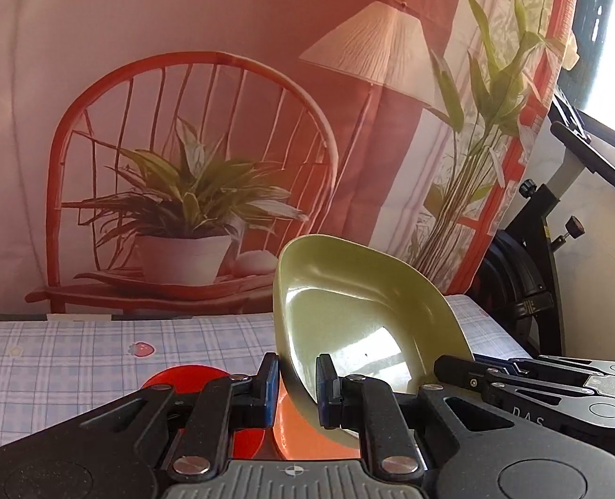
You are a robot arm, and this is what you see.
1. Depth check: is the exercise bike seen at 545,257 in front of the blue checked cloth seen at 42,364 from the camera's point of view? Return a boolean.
False
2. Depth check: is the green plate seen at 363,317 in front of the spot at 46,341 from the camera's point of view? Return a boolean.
True
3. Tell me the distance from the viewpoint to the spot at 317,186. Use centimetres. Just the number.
53
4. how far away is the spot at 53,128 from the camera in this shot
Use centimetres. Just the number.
32
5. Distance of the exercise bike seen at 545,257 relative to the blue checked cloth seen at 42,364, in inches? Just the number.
41
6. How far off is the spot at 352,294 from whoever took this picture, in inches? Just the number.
10
